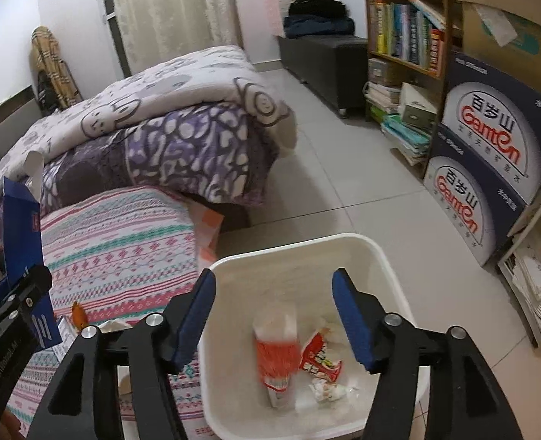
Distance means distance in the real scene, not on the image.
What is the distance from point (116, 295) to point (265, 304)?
0.744 feet

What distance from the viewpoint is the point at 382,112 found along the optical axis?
849mm

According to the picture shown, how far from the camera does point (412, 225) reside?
59.6 cm

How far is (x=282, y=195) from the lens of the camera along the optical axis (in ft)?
2.48

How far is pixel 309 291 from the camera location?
1.133 ft

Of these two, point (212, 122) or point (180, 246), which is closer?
point (180, 246)

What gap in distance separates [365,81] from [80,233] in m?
1.18

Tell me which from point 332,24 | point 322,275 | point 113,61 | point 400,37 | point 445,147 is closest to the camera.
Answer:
point 322,275

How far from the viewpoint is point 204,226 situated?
51.0 centimetres

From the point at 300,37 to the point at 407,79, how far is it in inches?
33.22

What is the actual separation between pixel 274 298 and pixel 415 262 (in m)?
0.41

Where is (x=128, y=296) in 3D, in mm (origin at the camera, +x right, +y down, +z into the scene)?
(-190, 103, 265)

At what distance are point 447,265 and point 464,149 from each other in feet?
1.03

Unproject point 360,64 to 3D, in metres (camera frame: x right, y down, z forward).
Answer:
(0.401, -0.694, 0.833)

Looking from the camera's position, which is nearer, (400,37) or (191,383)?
(191,383)

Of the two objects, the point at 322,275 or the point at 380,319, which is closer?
the point at 380,319

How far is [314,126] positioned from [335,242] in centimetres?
90.8

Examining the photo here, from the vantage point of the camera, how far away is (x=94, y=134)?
0.46m

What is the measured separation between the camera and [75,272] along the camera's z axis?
29.8cm

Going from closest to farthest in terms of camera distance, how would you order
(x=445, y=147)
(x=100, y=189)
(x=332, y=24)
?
(x=100, y=189) → (x=445, y=147) → (x=332, y=24)

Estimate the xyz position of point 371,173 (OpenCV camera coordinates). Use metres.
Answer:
(0.357, -0.164, 0.771)

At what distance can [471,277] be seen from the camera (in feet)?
1.46

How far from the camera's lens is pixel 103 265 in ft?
1.00
